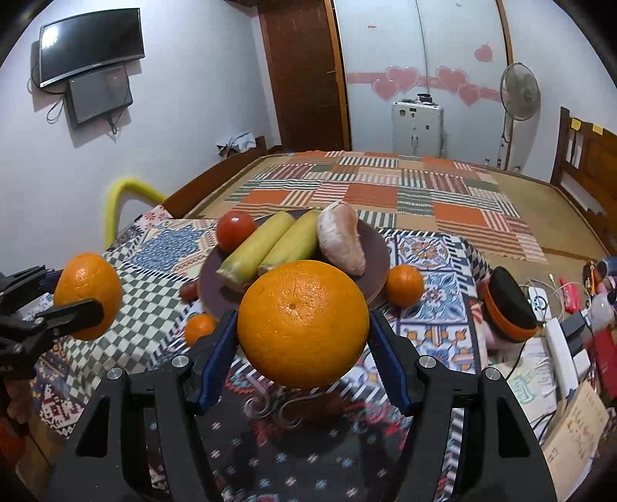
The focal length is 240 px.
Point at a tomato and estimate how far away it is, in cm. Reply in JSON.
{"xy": [236, 225], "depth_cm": 25.0}
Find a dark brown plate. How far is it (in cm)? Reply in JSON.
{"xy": [217, 297], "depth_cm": 21.8}
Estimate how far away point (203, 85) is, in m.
1.45
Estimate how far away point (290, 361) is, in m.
0.09
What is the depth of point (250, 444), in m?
0.12
